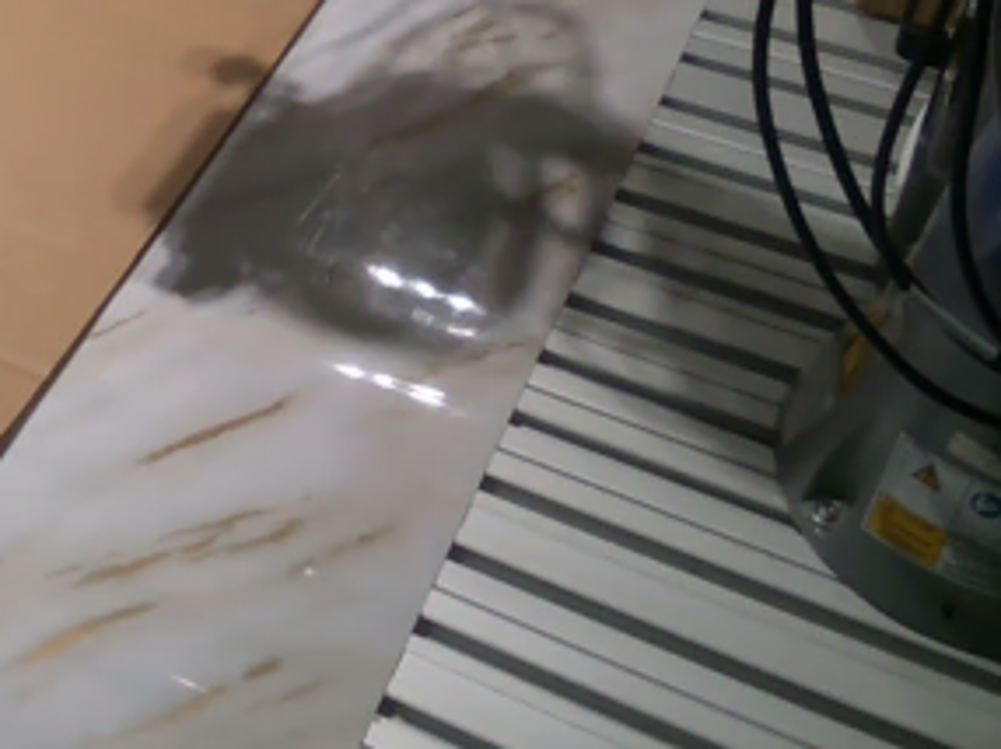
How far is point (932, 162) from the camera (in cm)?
71.4
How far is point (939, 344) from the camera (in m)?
0.690
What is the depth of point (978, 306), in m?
0.677
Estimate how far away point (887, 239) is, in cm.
72.7
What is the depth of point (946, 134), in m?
0.713
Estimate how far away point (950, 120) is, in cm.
71.5
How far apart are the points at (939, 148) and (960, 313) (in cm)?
7.8
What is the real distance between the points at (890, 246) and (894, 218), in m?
0.014
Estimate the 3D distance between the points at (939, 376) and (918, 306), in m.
0.031
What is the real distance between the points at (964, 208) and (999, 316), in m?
0.050
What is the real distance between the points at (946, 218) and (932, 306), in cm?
3.8
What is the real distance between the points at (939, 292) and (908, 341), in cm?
2.9
